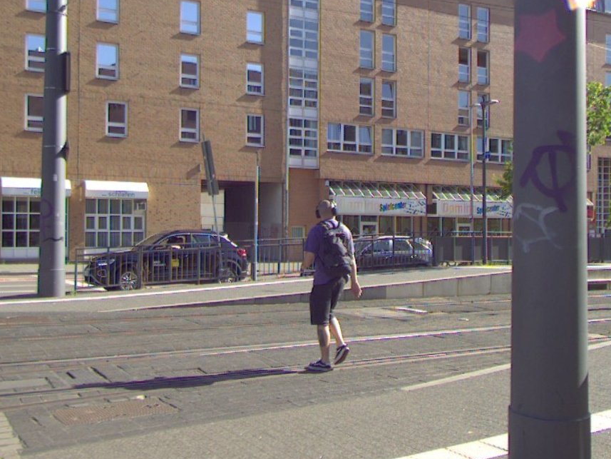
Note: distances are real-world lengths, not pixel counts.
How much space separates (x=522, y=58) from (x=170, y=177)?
34083mm

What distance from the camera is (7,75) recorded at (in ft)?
106

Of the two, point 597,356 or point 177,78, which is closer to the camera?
point 597,356

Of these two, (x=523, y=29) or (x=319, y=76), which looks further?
(x=319, y=76)

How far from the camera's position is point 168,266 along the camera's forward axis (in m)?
16.2

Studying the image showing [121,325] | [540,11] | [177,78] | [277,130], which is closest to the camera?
[540,11]

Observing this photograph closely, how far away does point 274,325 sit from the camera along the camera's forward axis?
10.1m

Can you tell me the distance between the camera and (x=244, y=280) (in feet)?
52.0

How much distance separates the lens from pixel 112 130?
115ft

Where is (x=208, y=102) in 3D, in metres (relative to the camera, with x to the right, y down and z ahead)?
(-5.23, -6.56, 37.55)

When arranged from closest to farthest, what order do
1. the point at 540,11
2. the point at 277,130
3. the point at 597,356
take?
the point at 540,11, the point at 597,356, the point at 277,130

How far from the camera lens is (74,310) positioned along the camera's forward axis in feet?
38.0

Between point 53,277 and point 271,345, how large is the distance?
25.9ft

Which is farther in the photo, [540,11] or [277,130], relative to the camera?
[277,130]

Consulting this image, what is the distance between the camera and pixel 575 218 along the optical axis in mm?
3367

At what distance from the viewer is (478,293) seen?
15413 millimetres

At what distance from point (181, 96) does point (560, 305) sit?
34994 mm

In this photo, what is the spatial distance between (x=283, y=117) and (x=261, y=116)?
1.36 metres

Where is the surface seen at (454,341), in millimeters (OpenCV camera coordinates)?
(1882, 1358, 8975)

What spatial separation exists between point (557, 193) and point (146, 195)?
111 feet

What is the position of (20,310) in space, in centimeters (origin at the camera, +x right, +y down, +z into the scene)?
(-470, 129, 1140)

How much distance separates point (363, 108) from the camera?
147ft

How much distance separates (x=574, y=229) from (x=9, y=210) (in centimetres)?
3745
